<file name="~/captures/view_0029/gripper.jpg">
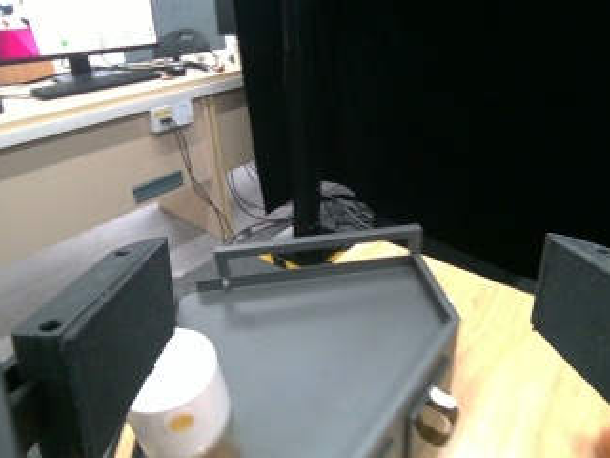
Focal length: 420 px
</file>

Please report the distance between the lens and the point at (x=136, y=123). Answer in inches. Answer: Somewhere near 62.3in.
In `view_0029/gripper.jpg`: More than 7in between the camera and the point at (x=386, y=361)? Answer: Yes.
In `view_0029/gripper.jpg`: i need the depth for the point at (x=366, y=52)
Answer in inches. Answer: That's 51.4in.
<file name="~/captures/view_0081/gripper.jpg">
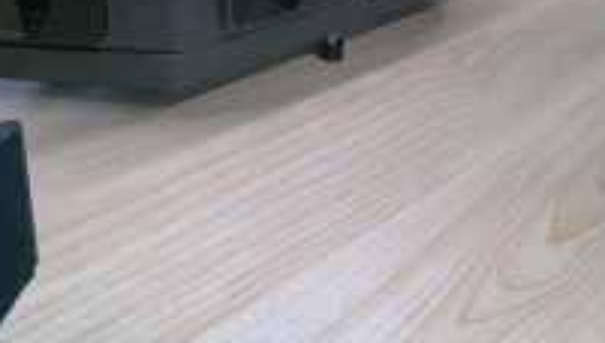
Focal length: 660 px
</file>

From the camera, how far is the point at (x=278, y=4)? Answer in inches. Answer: The point at (x=278, y=4) sits about 15.4in away.
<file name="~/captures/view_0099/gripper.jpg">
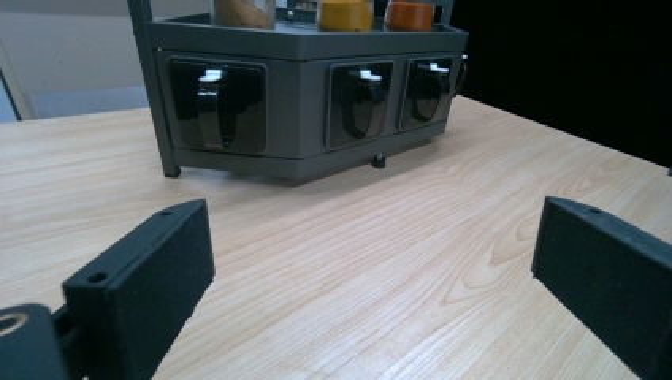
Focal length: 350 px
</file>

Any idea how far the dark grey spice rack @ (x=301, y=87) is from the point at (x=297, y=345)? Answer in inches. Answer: Looks like 9.0in.
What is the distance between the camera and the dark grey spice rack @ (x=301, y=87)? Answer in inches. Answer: I'd estimate 13.2in.
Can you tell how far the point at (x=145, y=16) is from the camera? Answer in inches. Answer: I'd say 12.1in.
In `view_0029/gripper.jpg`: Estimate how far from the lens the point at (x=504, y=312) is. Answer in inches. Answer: 26.9in.
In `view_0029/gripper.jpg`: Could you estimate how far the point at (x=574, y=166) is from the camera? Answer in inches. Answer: Depth: 35.7in.
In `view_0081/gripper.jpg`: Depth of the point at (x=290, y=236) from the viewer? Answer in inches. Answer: I'd estimate 12.5in.
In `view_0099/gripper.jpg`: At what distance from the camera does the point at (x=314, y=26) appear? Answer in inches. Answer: The point at (x=314, y=26) sits about 21.9in away.
